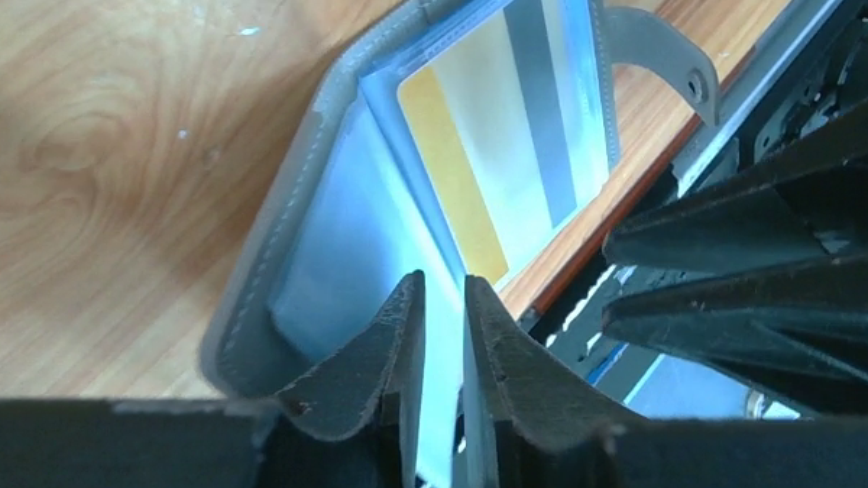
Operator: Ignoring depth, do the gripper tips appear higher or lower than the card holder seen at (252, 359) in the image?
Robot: higher
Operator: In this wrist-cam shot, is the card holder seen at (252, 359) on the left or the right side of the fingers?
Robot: left
